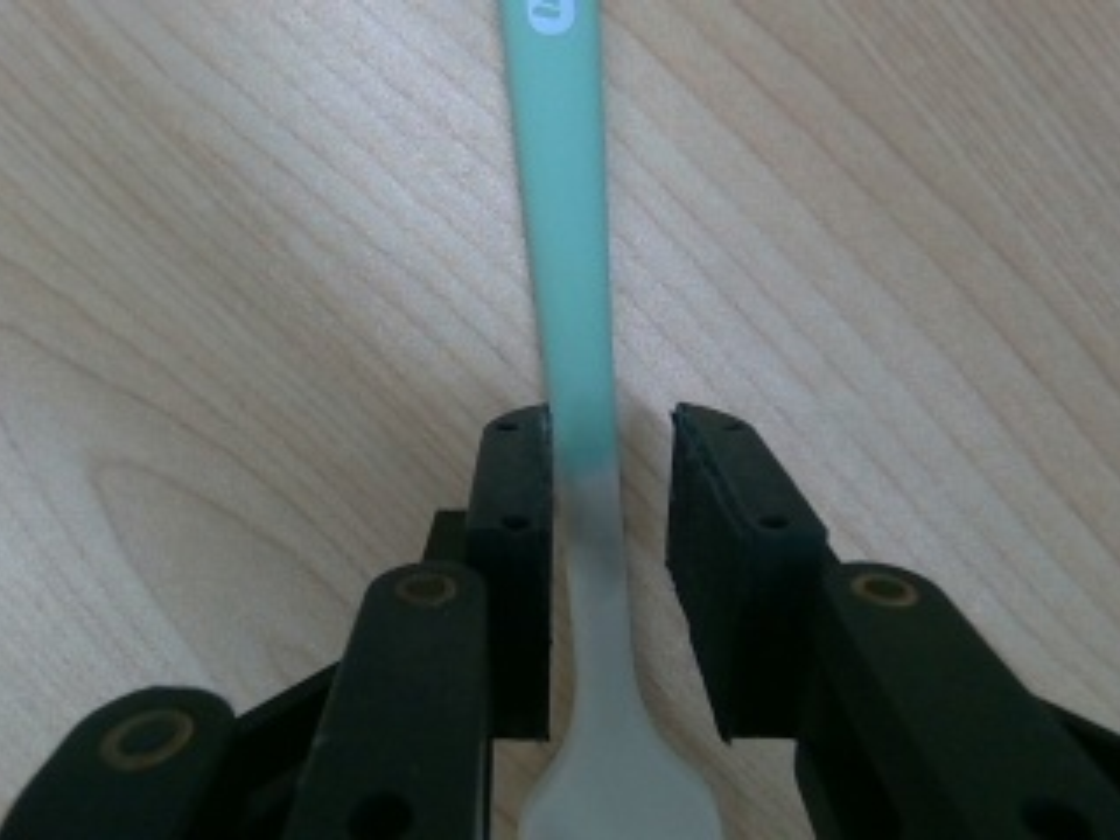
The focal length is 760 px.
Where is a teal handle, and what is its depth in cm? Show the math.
Position in the image: (572, 215)
Edges: (528, 237), (608, 230)
Apparent size = √((608 − 528)² + (237 − 230)²) = 80 px
Physical size ≈ 1.0 cm
Distance from the camera = focal length × physical size ÷ apparent size = 760 × 1.0 ÷ 80 = 9.5 cm
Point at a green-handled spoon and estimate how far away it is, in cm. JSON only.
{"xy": [617, 792], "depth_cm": 10.9}
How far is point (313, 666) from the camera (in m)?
0.120
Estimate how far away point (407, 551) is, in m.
0.120
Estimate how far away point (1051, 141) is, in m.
0.122
